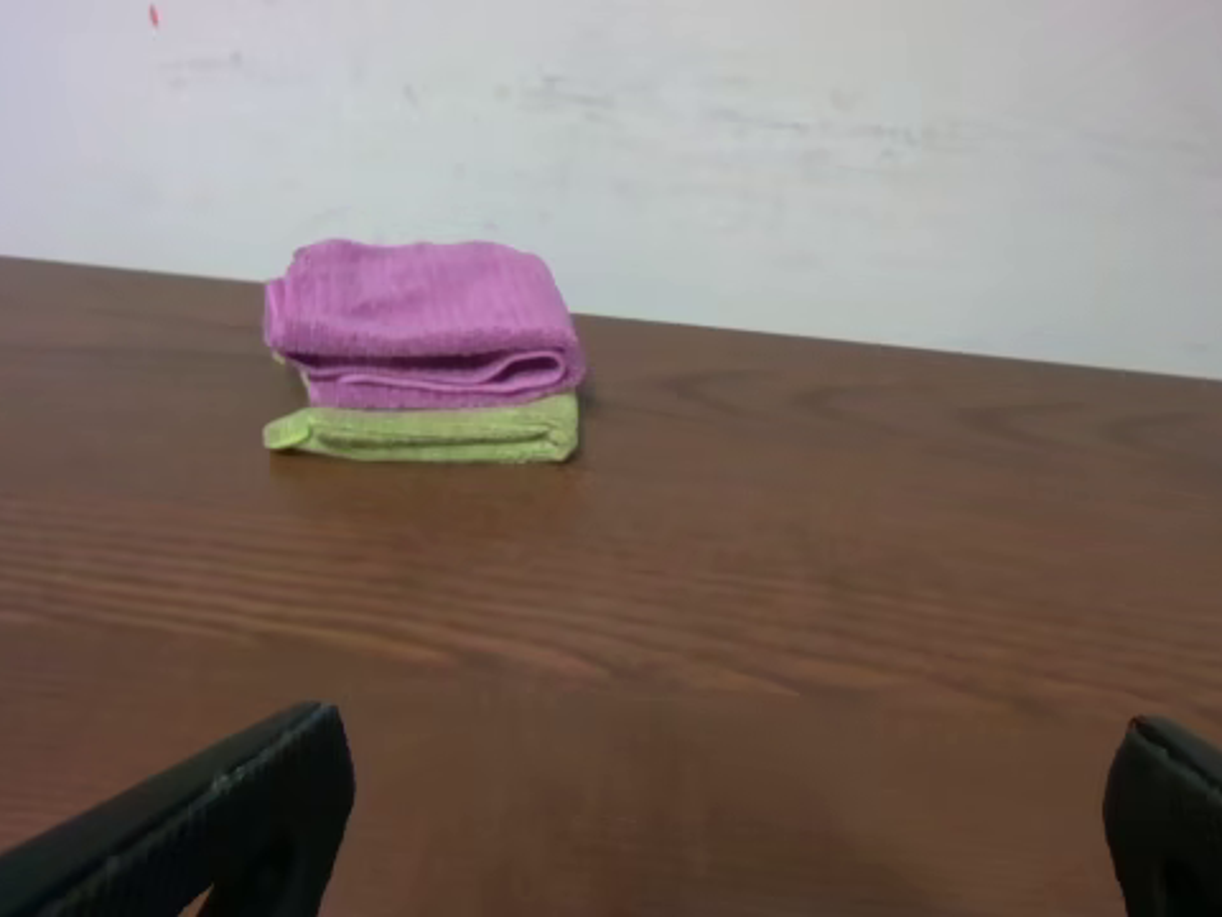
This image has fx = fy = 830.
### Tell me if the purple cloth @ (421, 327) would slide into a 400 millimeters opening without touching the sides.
yes

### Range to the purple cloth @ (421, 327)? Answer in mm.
Somewhere near 429 millimeters.

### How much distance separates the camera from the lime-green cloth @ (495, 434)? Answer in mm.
It's roughly 436 millimeters from the lens.

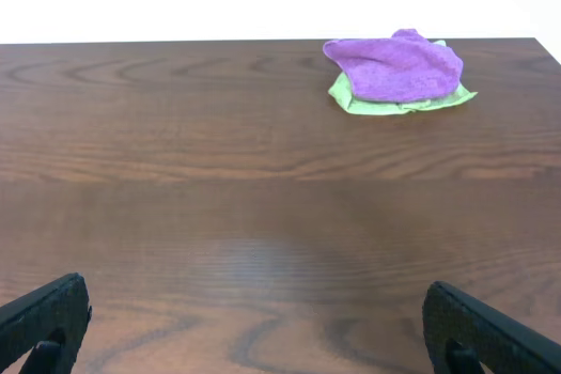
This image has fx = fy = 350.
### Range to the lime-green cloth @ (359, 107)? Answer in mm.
Somewhere near 541 millimeters.

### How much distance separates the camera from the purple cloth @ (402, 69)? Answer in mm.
It's roughly 542 millimeters from the lens.

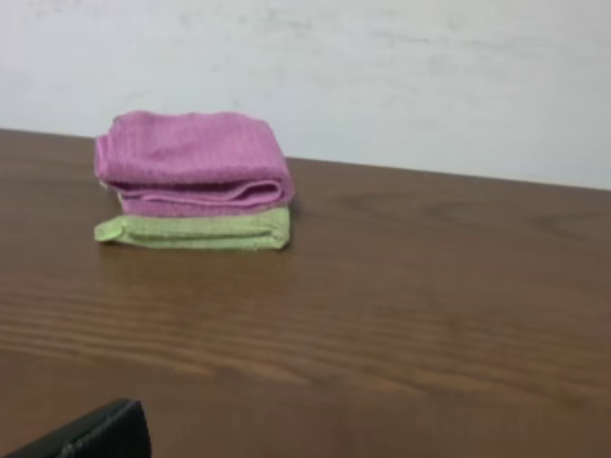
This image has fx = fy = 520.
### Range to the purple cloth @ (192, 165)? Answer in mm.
Somewhere near 429 millimeters.

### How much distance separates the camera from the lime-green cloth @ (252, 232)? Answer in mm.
It's roughly 439 millimeters from the lens.

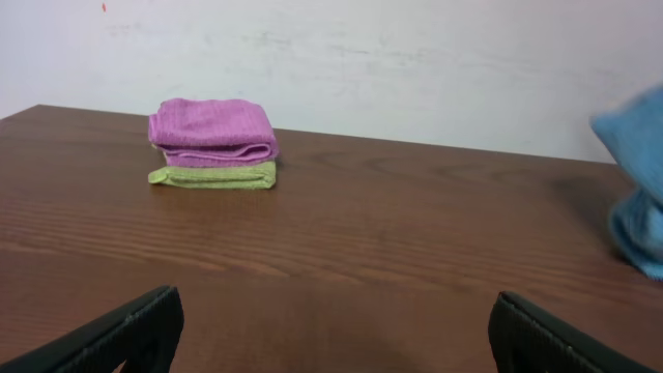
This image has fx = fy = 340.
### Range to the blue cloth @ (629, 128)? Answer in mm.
Somewhere near 337 millimeters.

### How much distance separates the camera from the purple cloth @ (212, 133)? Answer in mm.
It's roughly 431 millimeters from the lens.

